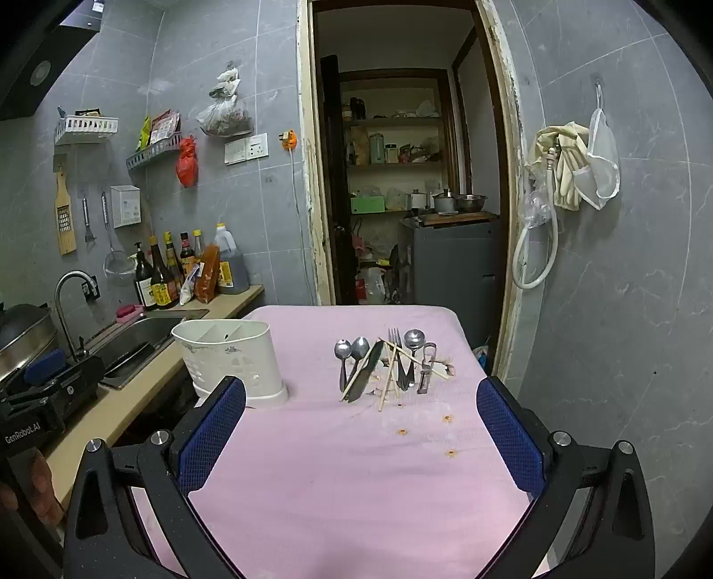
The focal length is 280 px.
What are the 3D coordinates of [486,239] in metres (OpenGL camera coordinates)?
(0.632, 0.303, -1.224)

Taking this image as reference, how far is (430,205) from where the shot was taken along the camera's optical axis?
195.0 centimetres

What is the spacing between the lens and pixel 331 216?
3.327 ft

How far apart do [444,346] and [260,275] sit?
0.725 meters

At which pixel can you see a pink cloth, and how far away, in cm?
(357, 468), 28.0 cm

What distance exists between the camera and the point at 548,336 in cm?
84.1

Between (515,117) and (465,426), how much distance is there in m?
0.972

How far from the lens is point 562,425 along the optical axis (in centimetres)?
68.4

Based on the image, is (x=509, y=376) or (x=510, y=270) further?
(x=509, y=376)

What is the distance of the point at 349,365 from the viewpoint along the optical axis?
19.62 inches

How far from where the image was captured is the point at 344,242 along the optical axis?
170.1 cm

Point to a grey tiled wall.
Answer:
(624, 290)

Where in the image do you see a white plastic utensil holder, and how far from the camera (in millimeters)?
[232,356], 359 millimeters

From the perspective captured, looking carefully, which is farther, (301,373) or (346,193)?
(346,193)

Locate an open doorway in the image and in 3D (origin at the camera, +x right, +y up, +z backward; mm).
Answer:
[401,178], at (350, 993, -2051)

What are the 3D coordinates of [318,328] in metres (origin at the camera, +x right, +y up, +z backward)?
(-0.091, -0.062, -0.613)

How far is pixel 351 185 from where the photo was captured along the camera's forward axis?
6.866 ft

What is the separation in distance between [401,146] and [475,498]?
2270 mm

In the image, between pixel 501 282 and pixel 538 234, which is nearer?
pixel 538 234

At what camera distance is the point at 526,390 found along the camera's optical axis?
0.996m

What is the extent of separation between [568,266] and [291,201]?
954mm
